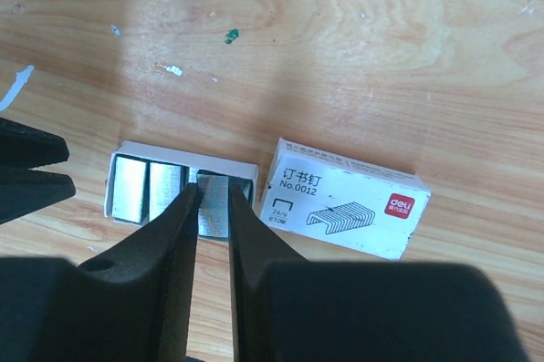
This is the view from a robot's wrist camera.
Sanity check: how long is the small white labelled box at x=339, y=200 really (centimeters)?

5.5 cm

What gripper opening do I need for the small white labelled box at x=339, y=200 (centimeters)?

3.2 cm

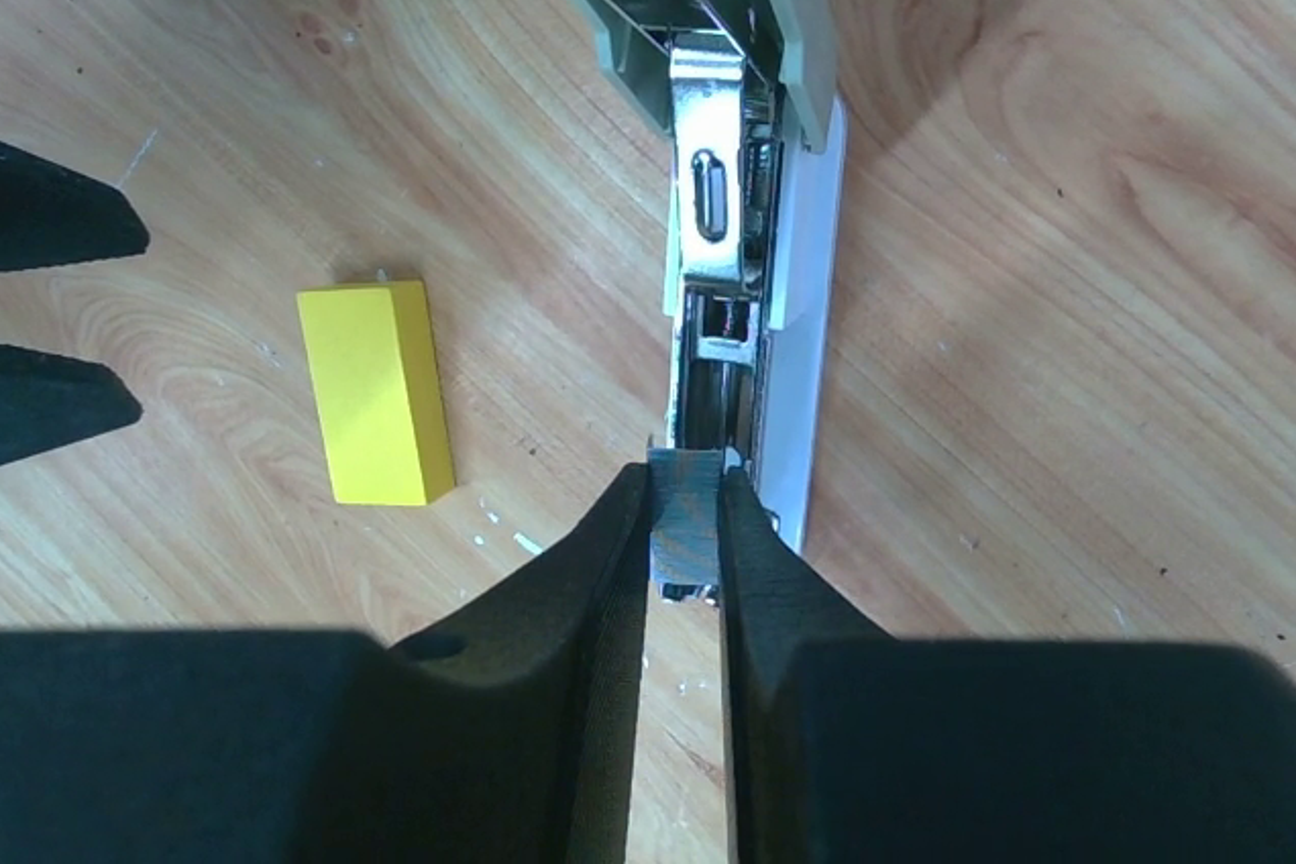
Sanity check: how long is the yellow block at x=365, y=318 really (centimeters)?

5.0 cm

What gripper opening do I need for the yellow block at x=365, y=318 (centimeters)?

2.7 cm

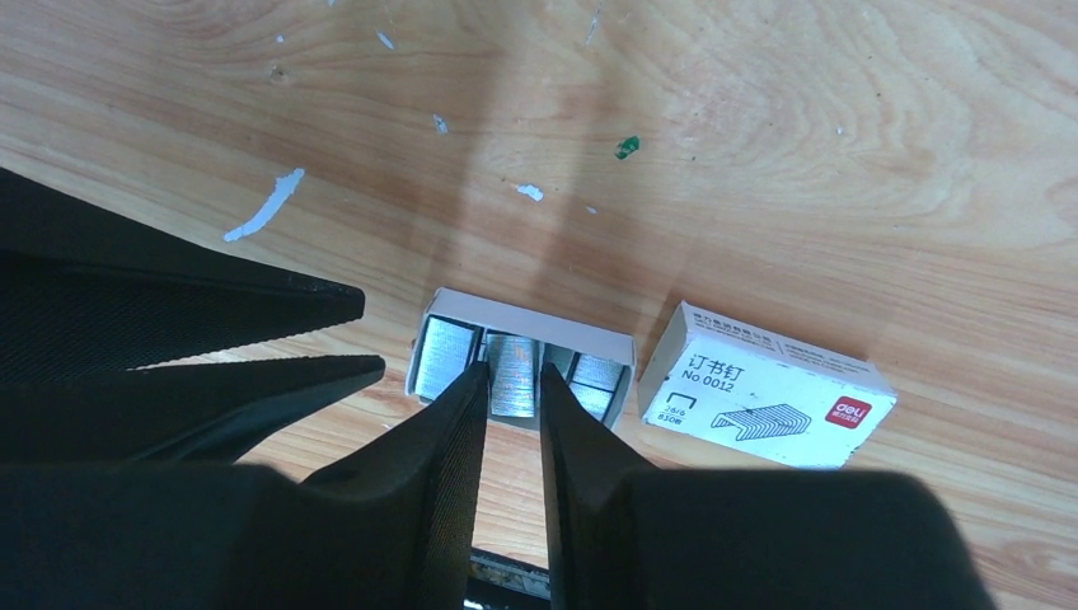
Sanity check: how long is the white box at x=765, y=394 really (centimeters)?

5.7 cm

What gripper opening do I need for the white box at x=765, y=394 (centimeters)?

3.2 cm

